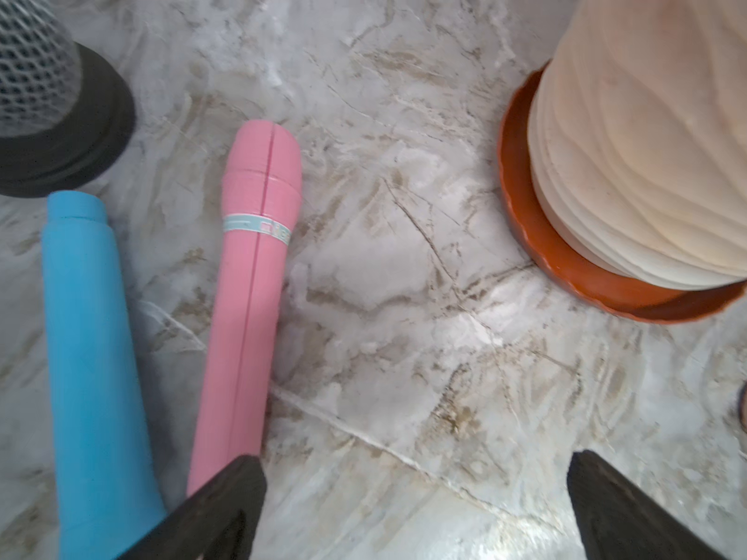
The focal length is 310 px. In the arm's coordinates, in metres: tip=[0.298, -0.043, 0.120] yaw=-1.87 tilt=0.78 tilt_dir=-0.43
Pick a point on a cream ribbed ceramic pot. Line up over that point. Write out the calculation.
Cream ribbed ceramic pot: at (701, 111)
Spot straight below the gripper: (396, 431)
Offset right in the picture ≈ 0.105 m
Offset up in the picture ≈ 0.116 m
Picture right, in the arm's axes = (cos(yaw), sin(yaw)) = (cos(-1.87), sin(-1.87)) = (-0.295, -0.956)
Picture up, in the arm's axes = (-sin(yaw), cos(yaw)) = (0.956, -0.295)
Move = offset right × picture right + offset up × picture up = 0.105 × (-0.295, -0.956) + 0.116 × (0.956, -0.295) = (0.080, -0.135) m
New position = tip + move = (0.298, -0.043) + (0.080, -0.135) = (0.378, -0.178) m
Distance to move = √(0.080² + (-0.135)²) = 0.157 m
Already lined up (within 0.02 m)? 0.157 ≥ 0.02, so no
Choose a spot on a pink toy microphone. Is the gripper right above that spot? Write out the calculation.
Pink toy microphone: at (263, 173)
Spot straight below the gripper: (396, 431)
Offset right in the picture ≈ -0.082 m
Offset up in the picture ≈ 0.135 m
Picture right, in the arm's axes = (cos(yaw), sin(yaw)) = (cos(-1.87), sin(-1.87)) = (-0.295, -0.956)
Picture up, in the arm's axes = (-sin(yaw), cos(yaw)) = (0.956, -0.295)
Move = offset right × picture right + offset up × picture up = -0.082 × (-0.295, -0.956) + 0.135 × (0.956, -0.295) = (0.153, 0.039) m
New position = tip + move = (0.298, -0.043) + (0.153, 0.039) = (0.451, -0.004) m
Distance to move = √(0.153² + 0.039²) = 0.158 m
Lined up (within 0.02 m)? 0.158 ≥ 0.02, so no
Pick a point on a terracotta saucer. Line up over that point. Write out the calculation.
Terracotta saucer: at (624, 296)
Spot straight below the gripper: (396, 431)
Offset right in the picture ≈ 0.167 m
Offset up in the picture ≈ 0.086 m
Picture right, in the arm's axes = (cos(yaw), sin(yaw)) = (cos(-1.87), sin(-1.87)) = (-0.295, -0.956)
Picture up, in the arm's axes = (-sin(yaw), cos(yaw)) = (0.956, -0.295)
Move = offset right × picture right + offset up × picture up = 0.167 × (-0.295, -0.956) + 0.086 × (0.956, -0.295) = (0.033, -0.185) m
New position = tip + move = (0.298, -0.043) + (0.033, -0.185) = (0.331, -0.228) m
Distance to move = √(0.033² + (-0.185)²) = 0.188 m
Already lined up (within 0.02 m)? 0.188 ≥ 0.02, so no
